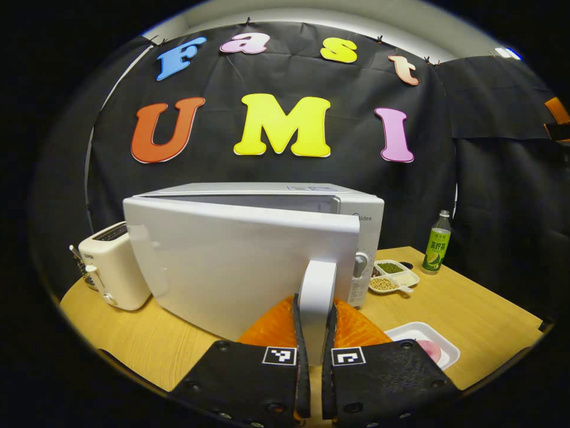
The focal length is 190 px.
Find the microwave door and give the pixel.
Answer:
(237, 267)

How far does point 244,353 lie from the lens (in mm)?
62

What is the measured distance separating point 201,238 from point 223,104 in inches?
25.82

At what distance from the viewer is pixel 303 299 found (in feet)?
0.371

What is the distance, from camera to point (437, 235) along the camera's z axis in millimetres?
361

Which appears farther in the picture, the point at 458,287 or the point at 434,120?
the point at 434,120

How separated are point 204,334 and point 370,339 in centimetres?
29.0

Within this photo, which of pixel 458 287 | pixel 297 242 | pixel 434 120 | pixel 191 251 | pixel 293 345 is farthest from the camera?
pixel 434 120

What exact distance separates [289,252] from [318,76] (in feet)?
2.732

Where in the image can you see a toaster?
[113, 270]

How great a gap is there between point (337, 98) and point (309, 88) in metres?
0.125

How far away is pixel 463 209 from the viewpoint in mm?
611

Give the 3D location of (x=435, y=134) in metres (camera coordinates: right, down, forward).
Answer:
(0.704, -0.456, 0.627)

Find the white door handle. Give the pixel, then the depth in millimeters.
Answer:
[317,298], 112 millimeters

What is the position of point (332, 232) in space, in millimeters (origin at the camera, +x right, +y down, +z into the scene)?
(34, 15, 132)

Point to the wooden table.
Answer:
(476, 310)

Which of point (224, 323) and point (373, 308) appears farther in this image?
point (373, 308)

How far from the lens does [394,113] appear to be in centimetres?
61.6

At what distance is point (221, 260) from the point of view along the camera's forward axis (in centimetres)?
16.1

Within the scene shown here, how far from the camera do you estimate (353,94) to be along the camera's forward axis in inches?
24.23

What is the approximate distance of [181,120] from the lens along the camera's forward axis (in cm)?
54.9
